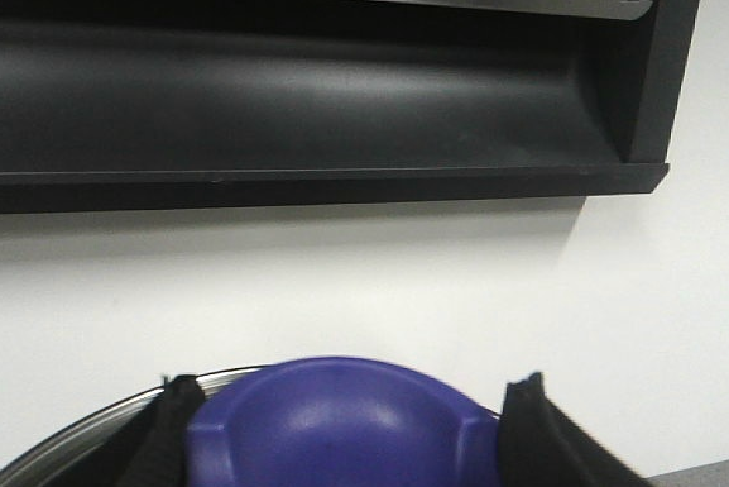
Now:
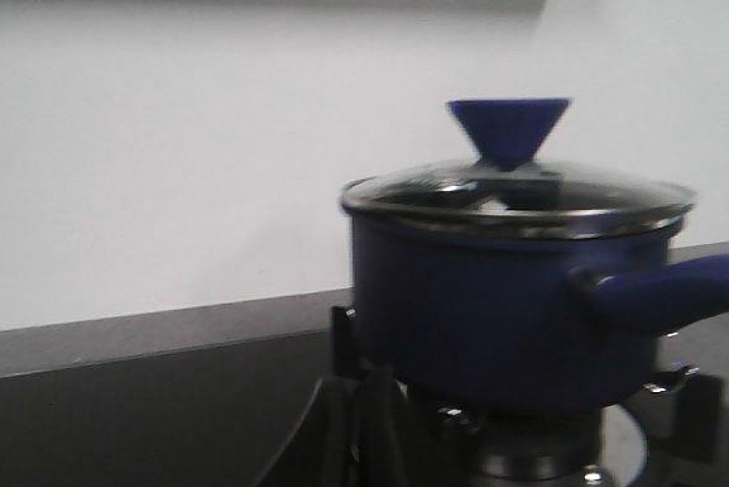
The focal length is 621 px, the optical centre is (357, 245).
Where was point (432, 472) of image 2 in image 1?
on the gripper
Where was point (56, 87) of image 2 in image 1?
out of view
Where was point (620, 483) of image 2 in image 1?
out of view
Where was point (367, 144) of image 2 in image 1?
hidden
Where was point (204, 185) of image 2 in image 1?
hidden
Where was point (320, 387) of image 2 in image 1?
on the gripper
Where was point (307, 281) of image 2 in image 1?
out of view
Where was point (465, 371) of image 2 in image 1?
out of view
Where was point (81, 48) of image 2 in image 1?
[19, 321]
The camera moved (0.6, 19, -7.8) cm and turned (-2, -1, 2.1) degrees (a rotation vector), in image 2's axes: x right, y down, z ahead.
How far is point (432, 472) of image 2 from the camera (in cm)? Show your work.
Same point in image 1: it moves with the camera, so can't triangulate
Depth by eye ~ 8.1 cm
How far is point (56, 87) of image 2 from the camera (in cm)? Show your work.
Same point in image 1: out of view, so can't triangulate
Depth by eye ~ 47.8 cm
